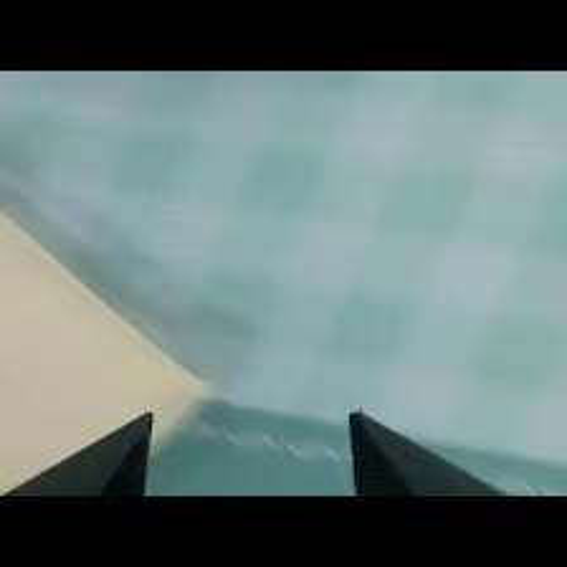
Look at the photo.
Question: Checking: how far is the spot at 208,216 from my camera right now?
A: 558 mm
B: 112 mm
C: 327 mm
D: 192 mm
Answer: C

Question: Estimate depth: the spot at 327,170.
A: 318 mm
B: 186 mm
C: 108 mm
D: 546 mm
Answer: A

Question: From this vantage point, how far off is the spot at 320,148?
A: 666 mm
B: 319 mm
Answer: B

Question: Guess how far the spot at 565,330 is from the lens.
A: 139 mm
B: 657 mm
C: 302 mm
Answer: C

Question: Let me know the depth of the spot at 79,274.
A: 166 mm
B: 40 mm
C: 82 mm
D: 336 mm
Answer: D

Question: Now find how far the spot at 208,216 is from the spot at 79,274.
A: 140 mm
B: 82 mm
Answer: B

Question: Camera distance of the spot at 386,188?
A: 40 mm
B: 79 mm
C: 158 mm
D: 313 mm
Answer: D

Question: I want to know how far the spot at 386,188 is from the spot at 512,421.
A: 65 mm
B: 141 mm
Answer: B

